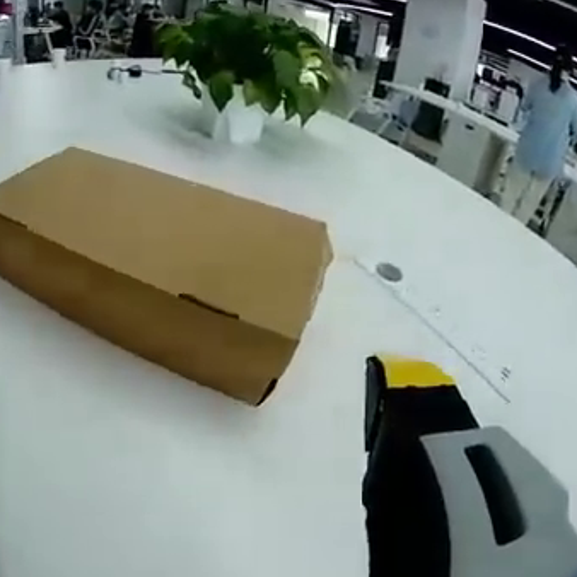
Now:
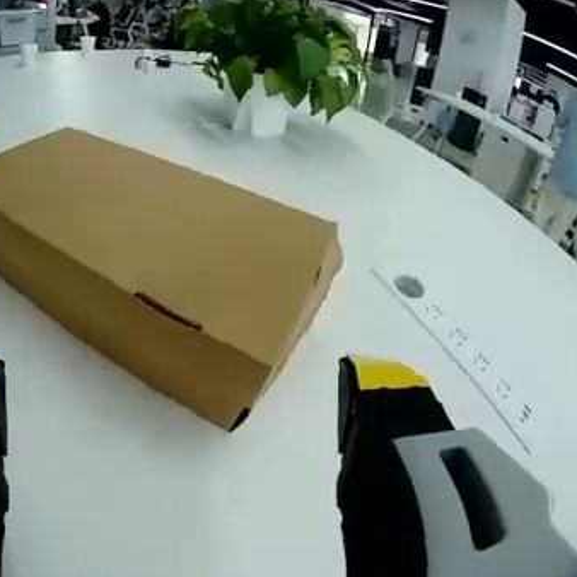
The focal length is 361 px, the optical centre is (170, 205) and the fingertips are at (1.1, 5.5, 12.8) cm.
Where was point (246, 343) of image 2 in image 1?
[274, 324]
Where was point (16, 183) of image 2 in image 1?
[35, 203]
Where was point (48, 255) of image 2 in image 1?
[86, 268]
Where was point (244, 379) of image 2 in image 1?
[273, 356]
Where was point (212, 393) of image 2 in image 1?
[240, 373]
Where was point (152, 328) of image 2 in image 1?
[183, 323]
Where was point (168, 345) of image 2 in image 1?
[197, 336]
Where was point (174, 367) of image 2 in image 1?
[203, 355]
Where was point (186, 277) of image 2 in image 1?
[212, 276]
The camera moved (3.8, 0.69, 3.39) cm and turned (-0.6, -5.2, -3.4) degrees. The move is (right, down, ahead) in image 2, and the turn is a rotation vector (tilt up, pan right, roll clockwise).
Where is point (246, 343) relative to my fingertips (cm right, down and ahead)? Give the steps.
Same point in image 1: (274, 324)
Lens distortion: small
Without the rotation = (274, 324) rotated by (0.6, 5.2, 3.4) degrees = (303, 330)
Shift in x = 303 - 246 = 57 px
Pixels from centre = 303 - 170 = 133 px
Depth = (focal length * move right - pixels from centre * move ahead) / shift = (361 * 3.8 - 133 * 3.39) / 57 = (1371.8 - 450.87) / 57 = 920.93 / 57 = 16.2 cm
Right of the camera: about 3.6 cm
Down from the camera: about 6.6 cm
Offset = (right, down, depth) - fingertips = (3.6, 6.6, 16.2) - (1.1, 5.5, 12.8) = (2.5, 1.1, 3.4) cm
Is that point where the fingertips would close? no
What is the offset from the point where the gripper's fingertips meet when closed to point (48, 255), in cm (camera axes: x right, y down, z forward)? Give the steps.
Same point in image 1: (86, 268)
Lens distortion: small
Without the rotation = (86, 268) rotated by (0.6, 5.2, 3.4) degrees = (117, 259)
Shift in x = 117 - 48 = 69 px
Pixels from centre = 117 - 170 = -53 px
Depth = (focal length * move right - pixels from centre * move ahead) / shift = (361 * 3.8 - (-53) * 3.39) / 69 = (1371.8 - (-179.67)) / 69 = 1551.47 / 69 = 22.5 cm
Right of the camera: about -8.0 cm
Down from the camera: about 3.2 cm
Offset = (right, down, depth) - fingertips = (-8.0, 3.2, 22.5) - (1.1, 5.5, 12.8) = (-9.1, -2.3, 9.7) cm
Is that point where the fingertips would close? no
